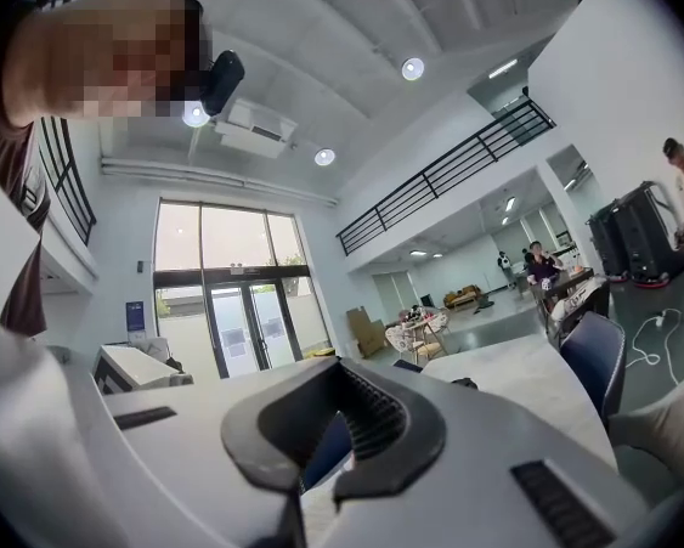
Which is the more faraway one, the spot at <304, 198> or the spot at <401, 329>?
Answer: The spot at <304, 198>.
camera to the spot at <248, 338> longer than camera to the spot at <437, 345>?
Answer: Yep.
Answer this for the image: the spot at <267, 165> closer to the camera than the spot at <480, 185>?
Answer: Nope.
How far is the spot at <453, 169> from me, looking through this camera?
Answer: 3.43 meters.
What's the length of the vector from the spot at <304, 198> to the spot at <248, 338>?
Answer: 4.23 meters.
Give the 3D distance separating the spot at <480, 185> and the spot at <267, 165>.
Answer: 5.35 meters.
